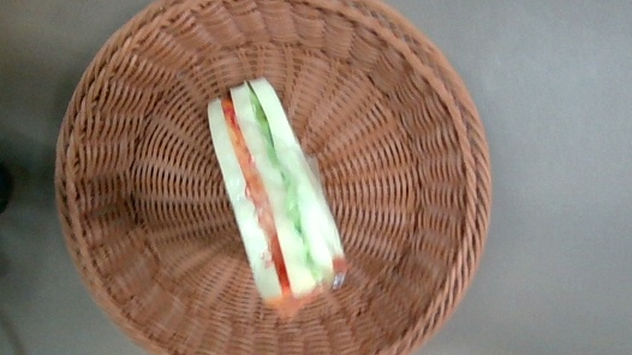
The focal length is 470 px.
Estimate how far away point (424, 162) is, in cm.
33.2
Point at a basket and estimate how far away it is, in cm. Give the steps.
Pixel: (377, 104)
Endpoints: (58, 139), (487, 225)
Span in pixels = √((487 − 58)² + (225 − 139)²) = 438 px
Actual span ≈ 28.8 cm
Distance from the camera = focal length × actual span ÷ span in pixels = 470 × 28.8 ÷ 438 = 30.9 cm
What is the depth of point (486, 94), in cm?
33.2
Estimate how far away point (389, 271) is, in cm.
36.2
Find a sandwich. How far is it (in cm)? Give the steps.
Pixel: (284, 218)
Endpoints: (233, 210), (319, 184)
Span in pixels = √((319 − 233)² + (210 − 184)²) = 90 px
Actual span ≈ 5.3 cm
Distance from the camera = focal length × actual span ÷ span in pixels = 470 × 5.3 ÷ 90 = 27.7 cm
